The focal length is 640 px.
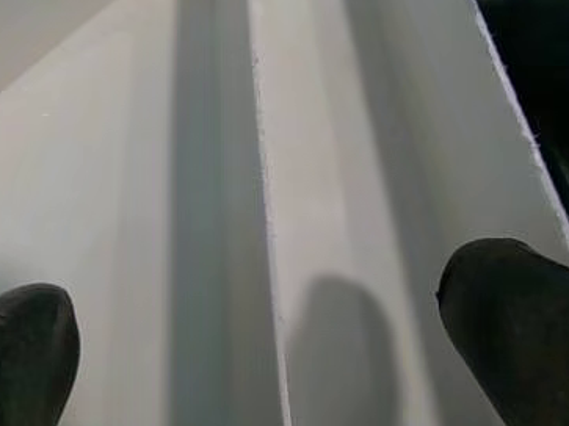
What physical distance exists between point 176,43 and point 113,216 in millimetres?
61

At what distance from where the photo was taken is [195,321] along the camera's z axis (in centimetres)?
13.1

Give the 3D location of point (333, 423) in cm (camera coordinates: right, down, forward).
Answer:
(0.9, 4.0, 12.2)

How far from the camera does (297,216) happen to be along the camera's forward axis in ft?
0.49

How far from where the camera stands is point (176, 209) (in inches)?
5.78

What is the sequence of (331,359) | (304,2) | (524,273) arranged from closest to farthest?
(524,273) < (331,359) < (304,2)

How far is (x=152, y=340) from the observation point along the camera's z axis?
127 mm

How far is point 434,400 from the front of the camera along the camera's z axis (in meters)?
0.13

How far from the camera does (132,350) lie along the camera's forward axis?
0.410 feet

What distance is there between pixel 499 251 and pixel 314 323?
4.7cm

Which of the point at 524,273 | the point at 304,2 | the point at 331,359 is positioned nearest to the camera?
the point at 524,273

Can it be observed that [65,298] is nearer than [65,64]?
Yes

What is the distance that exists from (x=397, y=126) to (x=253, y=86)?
0.06 meters

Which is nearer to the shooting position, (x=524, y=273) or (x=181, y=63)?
(x=524, y=273)

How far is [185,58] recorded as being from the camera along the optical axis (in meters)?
0.18

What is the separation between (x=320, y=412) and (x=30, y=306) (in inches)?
2.43

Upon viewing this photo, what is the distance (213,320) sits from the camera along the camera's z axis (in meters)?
0.13

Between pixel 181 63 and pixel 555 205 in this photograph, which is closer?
pixel 555 205

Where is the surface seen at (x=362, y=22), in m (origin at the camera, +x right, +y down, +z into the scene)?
(0.023, -0.057, 0.196)

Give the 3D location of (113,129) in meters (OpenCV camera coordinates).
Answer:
(-0.043, -0.021, 0.157)

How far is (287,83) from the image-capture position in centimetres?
17.6

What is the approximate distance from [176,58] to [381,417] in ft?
0.35
